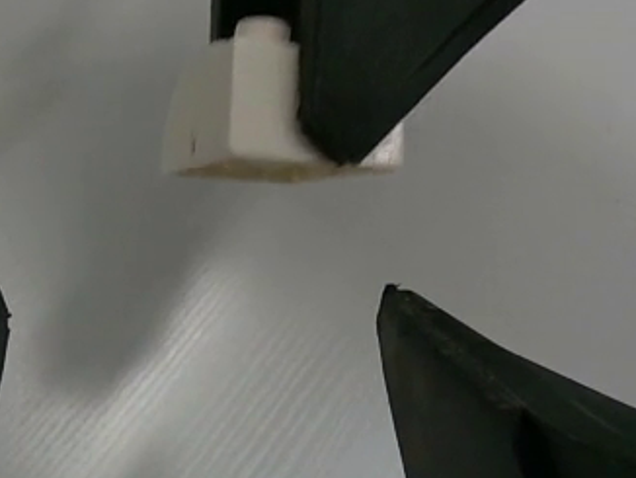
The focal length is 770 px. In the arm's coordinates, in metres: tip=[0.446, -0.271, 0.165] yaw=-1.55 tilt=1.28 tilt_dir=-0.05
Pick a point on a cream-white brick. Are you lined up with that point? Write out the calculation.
Cream-white brick: pixel (246, 118)
Spot straight below the gripper: (111, 419)
Offset right in the picture ~ 0.002 m
Offset up in the picture ~ 0.021 m
Picture right, in the arm's axes = (cos(yaw), sin(yaw)) = (cos(-1.55), sin(-1.55)) = (0.021, -1.000)
Picture up, in the arm's axes = (-sin(yaw), cos(yaw)) = (1.000, 0.021)
Move = offset right * picture right + offset up * picture up = 0.002 * (0.021, -1.000) + 0.021 * (1.000, 0.021) = (0.021, -0.002) m
Target = tip + move = (0.446, -0.271) + (0.021, -0.002) = (0.467, -0.273) m
Length of the move = sqrt(0.021**2 + (-0.002)**2) = 0.021 m
Lined up (within 0.02 m)? 0.021 >= 0.02, so no
